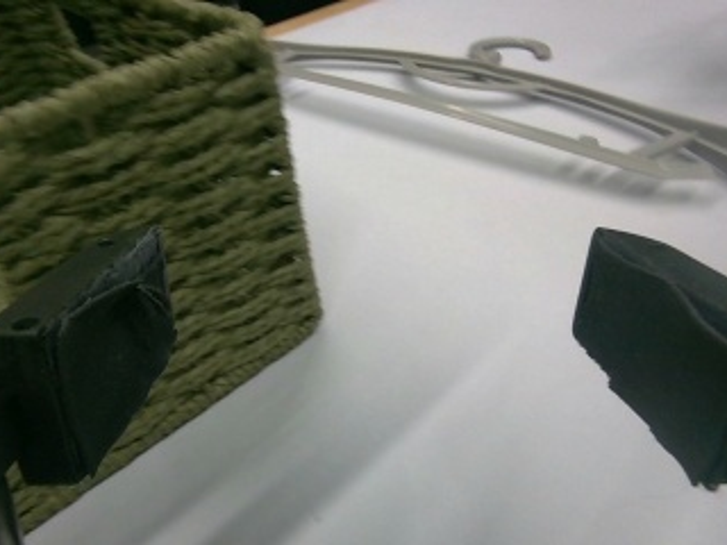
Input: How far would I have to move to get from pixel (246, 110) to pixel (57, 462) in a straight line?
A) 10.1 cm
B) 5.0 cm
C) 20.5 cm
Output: A
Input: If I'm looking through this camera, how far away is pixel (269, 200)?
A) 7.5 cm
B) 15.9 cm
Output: B
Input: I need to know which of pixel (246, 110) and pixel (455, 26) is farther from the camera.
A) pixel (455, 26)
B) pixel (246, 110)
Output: A
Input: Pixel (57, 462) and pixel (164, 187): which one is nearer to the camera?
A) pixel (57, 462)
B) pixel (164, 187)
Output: A
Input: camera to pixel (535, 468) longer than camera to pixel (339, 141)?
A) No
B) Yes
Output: A
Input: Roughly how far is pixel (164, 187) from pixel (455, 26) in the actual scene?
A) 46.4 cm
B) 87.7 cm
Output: A
